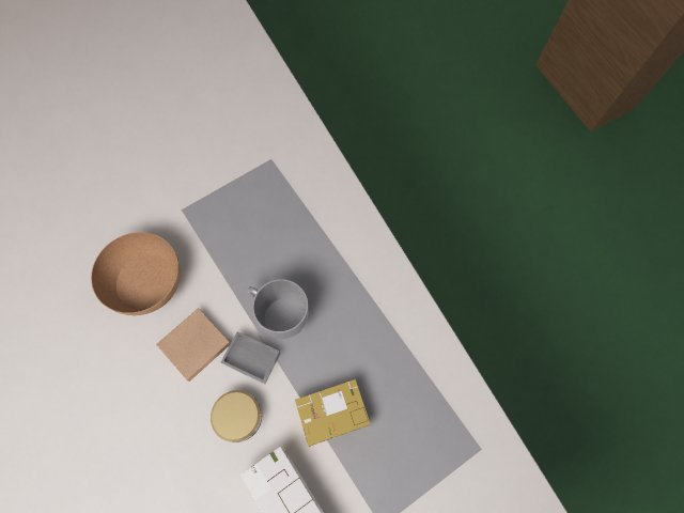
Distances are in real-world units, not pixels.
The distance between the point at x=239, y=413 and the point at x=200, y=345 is 0.145 m.
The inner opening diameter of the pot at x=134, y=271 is 0.154 m.
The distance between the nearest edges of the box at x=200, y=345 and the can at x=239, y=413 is 0.065 m.
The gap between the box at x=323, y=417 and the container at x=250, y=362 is 0.064 m.
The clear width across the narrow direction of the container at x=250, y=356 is 0.054 m.
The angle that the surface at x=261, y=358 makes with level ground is 0 degrees.
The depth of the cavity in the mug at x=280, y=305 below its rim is 0.084 m.
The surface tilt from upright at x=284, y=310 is 90 degrees.
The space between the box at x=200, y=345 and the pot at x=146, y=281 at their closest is 0.045 m.
